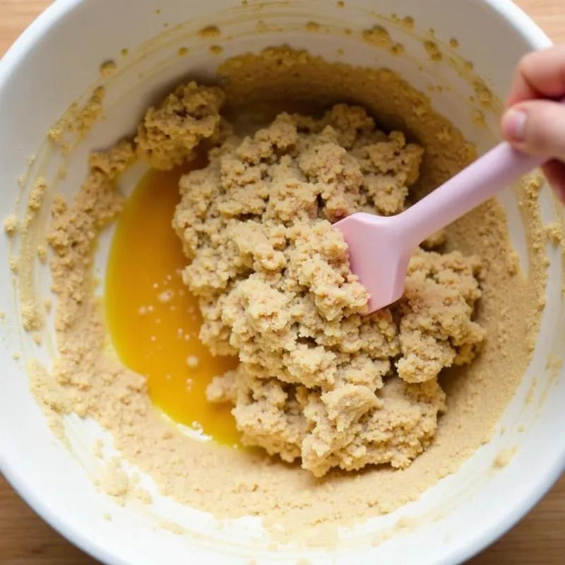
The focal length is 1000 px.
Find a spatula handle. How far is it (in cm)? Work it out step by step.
Position in the image: (465, 191)
Opposite edges: (403, 232), (546, 157)
Apparent size = √((546 - 403)² + (232 - 157)²) = 161 px
Physical size ≈ 5.7 cm
Depth = focal length × physical size / apparent size = 1000 × 5.7 / 161 = 35.4 cm
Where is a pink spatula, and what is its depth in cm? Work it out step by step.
Position in the image: (423, 221)
Opposite edges: (353, 272), (522, 153)
Apparent size = √((522 - 353)² + (272 - 153)²) = 207 px
Physical size ≈ 7.8 cm
Depth = focal length × physical size / apparent size = 1000 × 7.8 / 207 = 37.7 cm
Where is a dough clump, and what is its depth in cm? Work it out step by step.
Position in the image: (316, 290)
Opposite edges: (217, 92), (392, 465)
Apparent size = √((392 - 217)² + (465 - 92)²) = 412 px
Physical size ≈ 16.9 cm
Depth = focal length × physical size / apparent size = 1000 × 16.9 / 412 = 41.0 cm
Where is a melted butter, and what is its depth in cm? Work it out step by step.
Position in the image: (162, 312)
Opposite edges: (133, 193), (194, 429)
Apparent size = √((194 - 133)² + (429 - 193)²) = 244 px
Physical size ≈ 11.1 cm
Depth = focal length × physical size / apparent size = 1000 × 11.1 / 244 = 45.5 cm
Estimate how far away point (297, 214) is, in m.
0.408
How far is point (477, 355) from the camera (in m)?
0.418
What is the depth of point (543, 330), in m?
0.383
